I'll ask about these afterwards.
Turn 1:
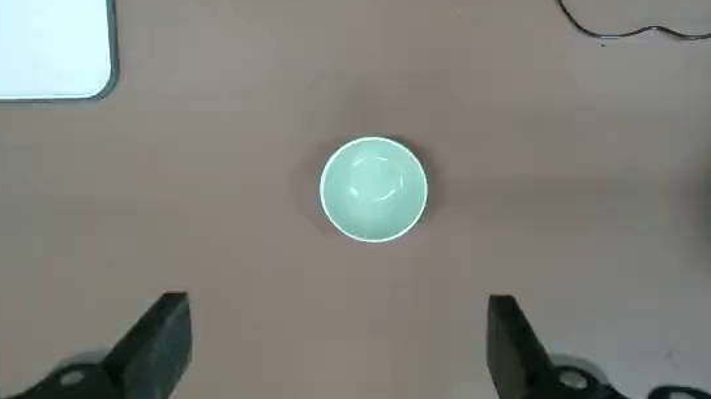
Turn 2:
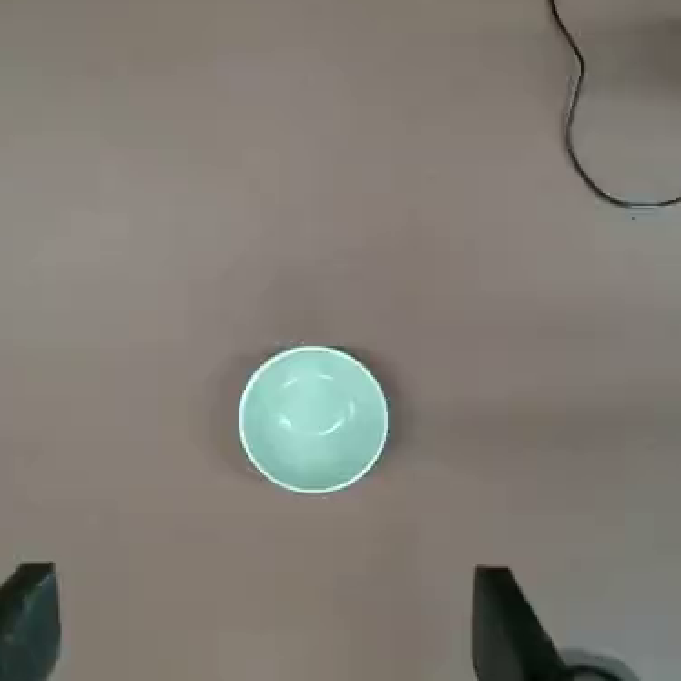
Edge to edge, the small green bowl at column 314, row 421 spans 12.5 cm.
